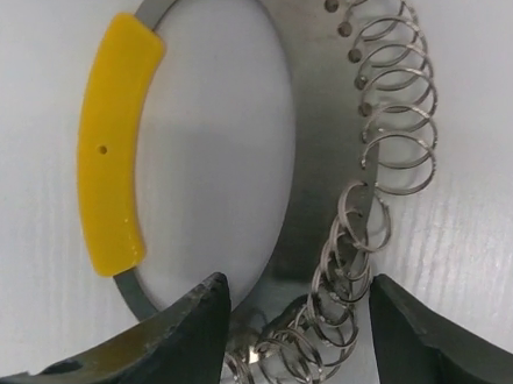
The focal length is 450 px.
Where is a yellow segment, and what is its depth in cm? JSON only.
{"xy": [130, 51], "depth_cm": 13.5}
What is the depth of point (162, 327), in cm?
9.6
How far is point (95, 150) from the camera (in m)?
0.139
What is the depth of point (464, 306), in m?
0.152
